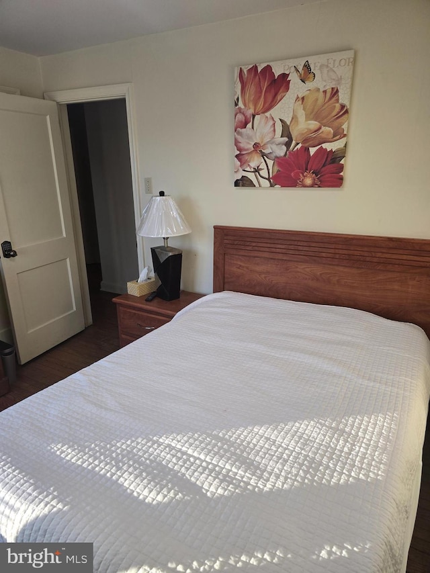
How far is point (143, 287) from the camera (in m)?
2.633
